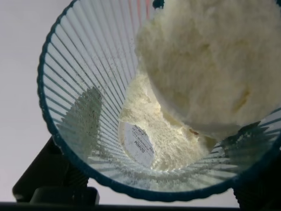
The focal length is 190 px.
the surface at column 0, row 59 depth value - 0.359 m.
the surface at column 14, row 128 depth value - 0.415 m.
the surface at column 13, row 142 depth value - 0.426 m.
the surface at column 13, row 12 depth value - 0.337 m.
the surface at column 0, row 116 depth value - 0.404 m.
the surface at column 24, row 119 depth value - 0.411 m.
